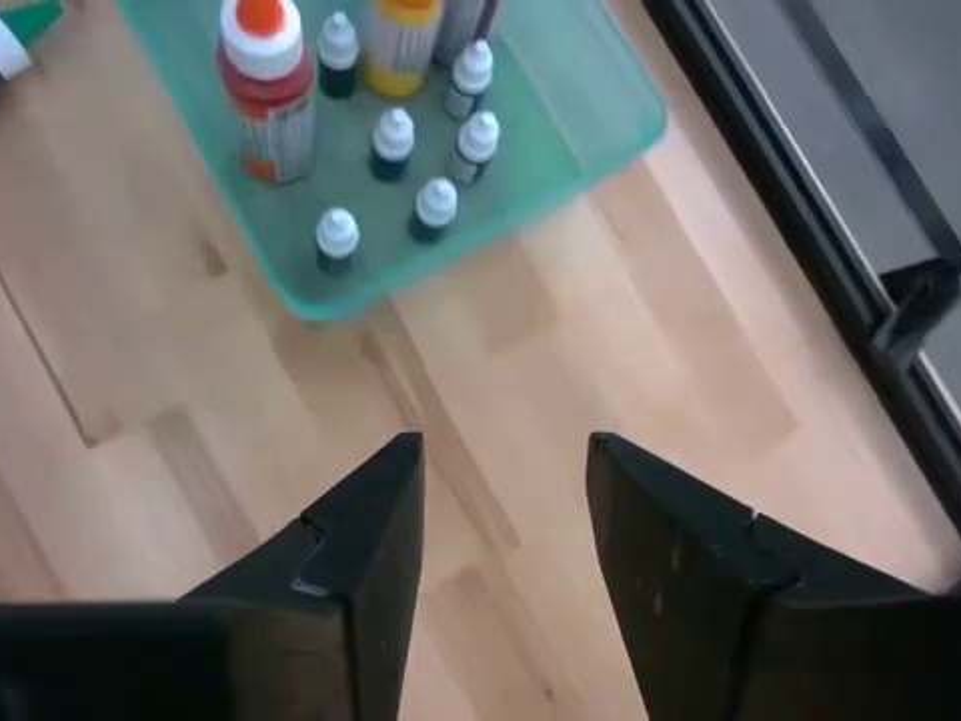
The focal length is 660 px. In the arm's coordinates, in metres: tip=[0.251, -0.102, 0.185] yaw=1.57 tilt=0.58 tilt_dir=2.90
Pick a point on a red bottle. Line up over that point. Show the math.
Red bottle: at (265, 81)
Spot straight below the gripper: (416, 485)
Gap right in the image ≈ -0.064 m
Gap up in the image ≈ 0.141 m
Image right, in the arm's axes = (cos(yaw), sin(yaw)) = (cos(1.57), sin(1.57)) = (0.001, 1.000)
Image up, in the arm's axes = (-sin(yaw), cos(yaw)) = (-1.000, 0.001)
Move = gap right · image right + gap up · image up = -0.064 · (0.001, 1.000) + 0.141 · (-1.000, 0.001) = (-0.141, -0.064) m
New position = tip + move = (0.251, -0.102) + (-0.141, -0.064) = (0.110, -0.166) m
Length of the move = √((-0.141)² + (-0.064)²) = 0.155 m
Lined up before moving (within 0.02 m)? 0.155 ≥ 0.02, so no
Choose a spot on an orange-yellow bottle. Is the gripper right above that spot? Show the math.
Orange-yellow bottle: at (407, 31)
Spot straight below the gripper: (416, 485)
Gap right in the image ≈ -0.011 m
Gap up in the image ≈ 0.191 m
Image right, in the arm's axes = (cos(yaw), sin(yaw)) = (cos(1.57), sin(1.57)) = (0.001, 1.000)
Image up, in the arm's axes = (-sin(yaw), cos(yaw)) = (-1.000, 0.001)
Move = gap right · image right + gap up · image up = -0.011 · (0.001, 1.000) + 0.191 · (-1.000, 0.001) = (-0.191, -0.011) m
New position = tip + move = (0.251, -0.102) + (-0.191, -0.011) = (0.060, -0.113) m
Length of the move = √((-0.191)² + (-0.011)²) = 0.191 m
Lined up (within 0.02 m)? 0.191 ≥ 0.02, so no
